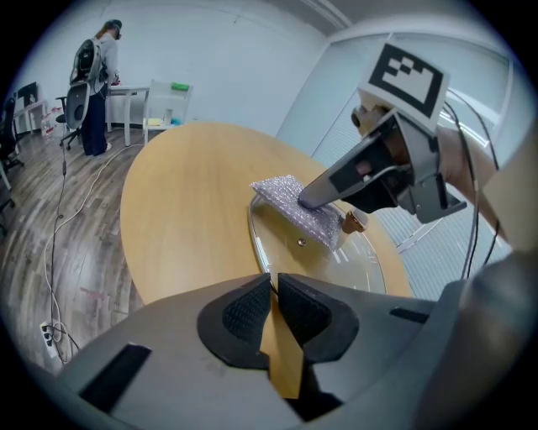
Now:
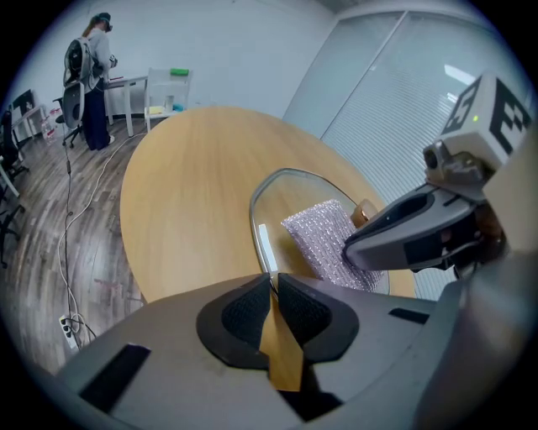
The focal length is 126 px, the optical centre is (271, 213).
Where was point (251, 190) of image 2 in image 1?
[249, 200]
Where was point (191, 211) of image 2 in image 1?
[191, 216]
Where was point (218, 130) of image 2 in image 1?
[216, 144]
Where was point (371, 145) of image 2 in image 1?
hidden
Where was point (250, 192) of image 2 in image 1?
[248, 202]
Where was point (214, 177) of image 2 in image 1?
[214, 186]
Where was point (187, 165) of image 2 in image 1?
[188, 173]
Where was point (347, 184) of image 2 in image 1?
hidden
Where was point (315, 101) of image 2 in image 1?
[307, 120]
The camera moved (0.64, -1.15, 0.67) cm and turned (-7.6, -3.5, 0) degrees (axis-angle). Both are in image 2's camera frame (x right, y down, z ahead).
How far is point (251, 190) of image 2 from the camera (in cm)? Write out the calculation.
In image 1: (249, 200)
Lens distortion: small
Without the rotation = (249, 200) rotated by (7.6, 3.5, 0) degrees = (256, 183)
Disparity in y = 183 - 190 = -7 px, too small to triangulate
Depth by eye ≈ 17.8 cm
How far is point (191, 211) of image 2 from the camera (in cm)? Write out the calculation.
In image 1: (191, 216)
Lens distortion: too large to triangulate
Depth by eye ≈ 12.1 cm
